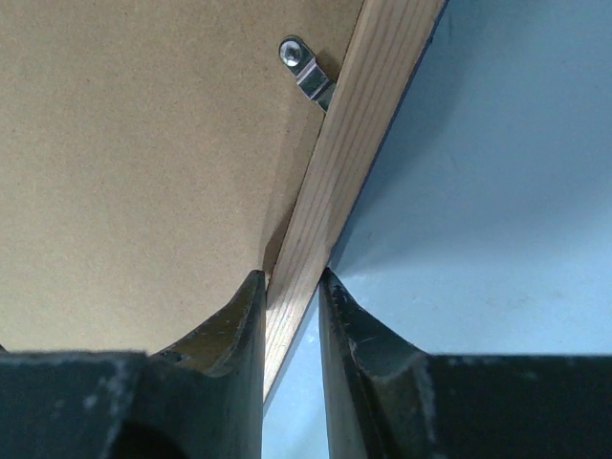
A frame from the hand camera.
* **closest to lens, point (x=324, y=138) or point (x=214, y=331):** point (x=214, y=331)
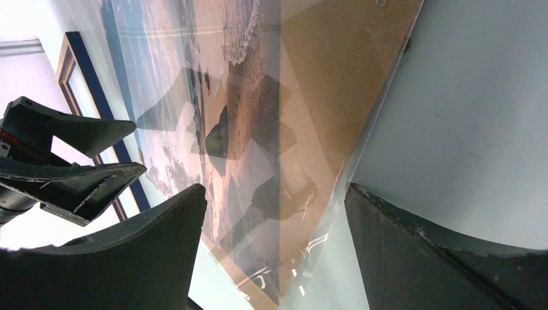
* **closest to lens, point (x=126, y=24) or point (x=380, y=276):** point (x=380, y=276)
